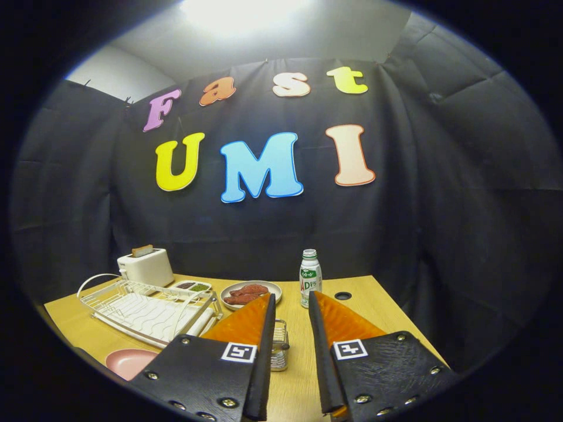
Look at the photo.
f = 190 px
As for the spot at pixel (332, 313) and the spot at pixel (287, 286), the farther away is the spot at pixel (287, 286).
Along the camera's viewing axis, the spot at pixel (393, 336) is six centimetres out.
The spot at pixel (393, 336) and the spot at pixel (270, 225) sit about seventy centimetres from each other.
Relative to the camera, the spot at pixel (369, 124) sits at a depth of sixty-nine centimetres.
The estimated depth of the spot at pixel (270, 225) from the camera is seventy-five centimetres.
